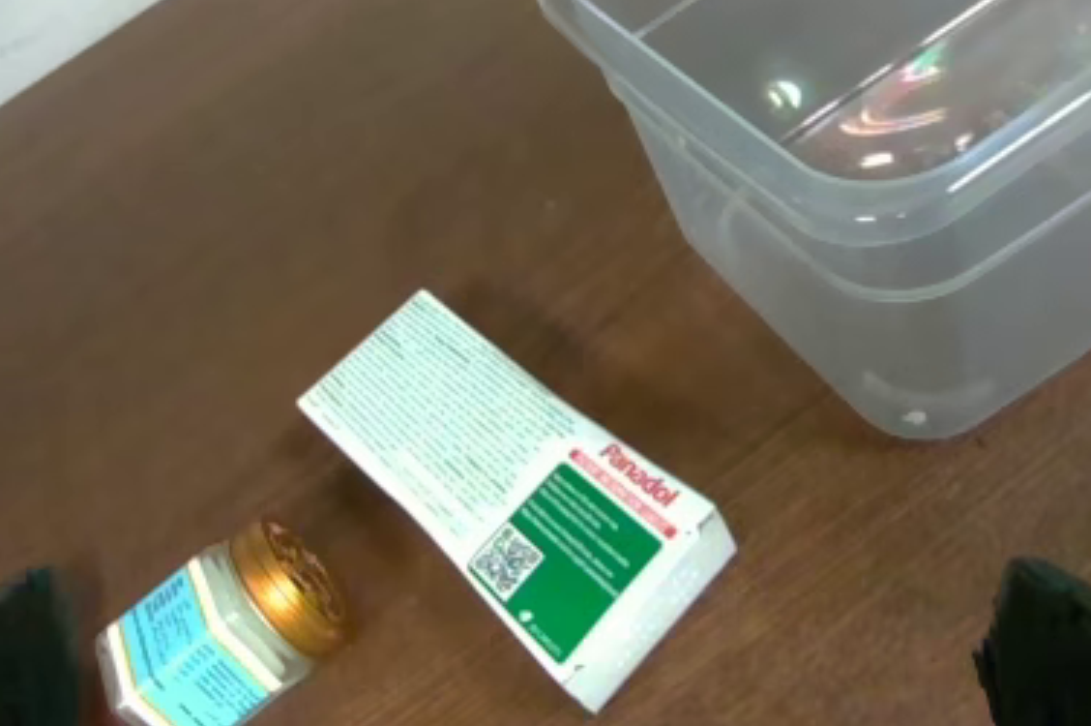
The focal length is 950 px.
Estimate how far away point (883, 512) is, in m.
0.221
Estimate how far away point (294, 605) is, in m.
0.230
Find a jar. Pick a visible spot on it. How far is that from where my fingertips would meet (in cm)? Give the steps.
Where the fingertips would meet: at (531, 614), depth ~ 9.5 cm
Jar: at (230, 631), depth ~ 22.2 cm
Forward = object depth - fingertip depth = 22.2 - 9.5 = 12.7 cm
Right of the fingertips ~ -7.3 cm
Down from the fingertips ~ 4.9 cm
Distance = sqrt(forward**2 + right**2 + down**2) = sqrt(12.7**2 + (-7.3)**2 + 4.9**2) = 15.4 cm
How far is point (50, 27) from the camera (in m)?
0.558
